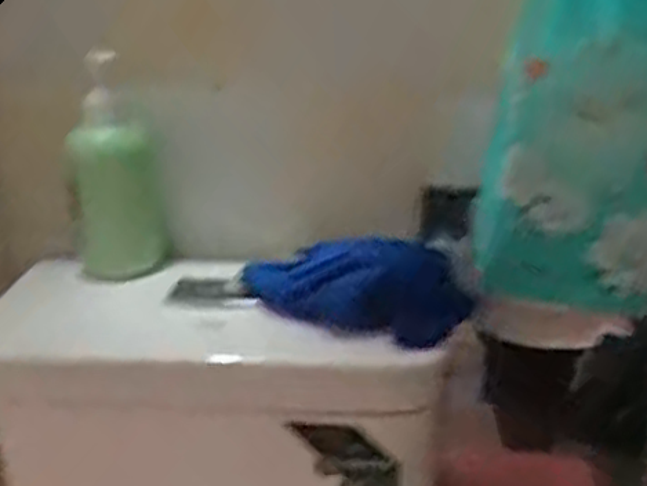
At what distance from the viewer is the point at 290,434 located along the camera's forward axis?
27.06 inches

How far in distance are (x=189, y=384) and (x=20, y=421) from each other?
0.146 m

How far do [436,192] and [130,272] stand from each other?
292 millimetres

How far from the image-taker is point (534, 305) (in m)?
0.722

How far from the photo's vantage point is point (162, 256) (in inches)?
32.24

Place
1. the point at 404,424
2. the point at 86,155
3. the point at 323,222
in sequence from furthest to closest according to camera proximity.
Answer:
1. the point at 323,222
2. the point at 86,155
3. the point at 404,424

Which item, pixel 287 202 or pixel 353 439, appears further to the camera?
pixel 287 202

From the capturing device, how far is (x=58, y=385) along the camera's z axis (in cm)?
68.5

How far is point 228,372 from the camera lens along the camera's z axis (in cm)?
67.6

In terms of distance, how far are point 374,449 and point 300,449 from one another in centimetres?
5.8

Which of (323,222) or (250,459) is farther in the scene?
(323,222)

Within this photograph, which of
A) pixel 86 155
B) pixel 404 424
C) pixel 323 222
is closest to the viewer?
pixel 404 424

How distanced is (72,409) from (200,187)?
1.071 ft

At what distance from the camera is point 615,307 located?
0.724 metres

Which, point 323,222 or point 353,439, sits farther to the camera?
point 323,222

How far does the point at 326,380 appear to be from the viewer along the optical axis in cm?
67.0

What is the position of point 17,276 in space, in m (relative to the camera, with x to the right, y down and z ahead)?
(-0.305, 0.034, 0.886)

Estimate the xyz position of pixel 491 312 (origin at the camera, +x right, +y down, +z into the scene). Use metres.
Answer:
(0.136, 0.056, 0.725)

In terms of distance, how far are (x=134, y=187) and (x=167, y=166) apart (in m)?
0.175

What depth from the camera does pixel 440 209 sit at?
0.828 meters

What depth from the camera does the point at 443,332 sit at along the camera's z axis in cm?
69.2

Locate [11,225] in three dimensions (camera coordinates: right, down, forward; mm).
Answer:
(-305, -17, 871)

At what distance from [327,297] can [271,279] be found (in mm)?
57
